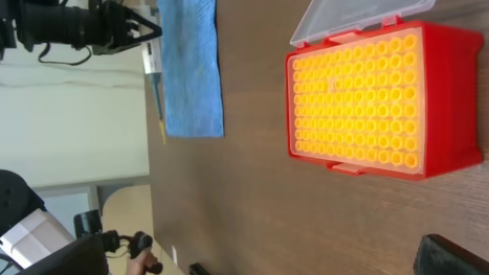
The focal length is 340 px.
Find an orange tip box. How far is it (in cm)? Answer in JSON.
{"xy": [381, 83], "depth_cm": 20.1}
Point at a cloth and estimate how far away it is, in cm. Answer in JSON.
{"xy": [185, 1], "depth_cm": 62.0}
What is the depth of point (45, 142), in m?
1.532
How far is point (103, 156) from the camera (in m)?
1.659
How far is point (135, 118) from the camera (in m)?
1.741
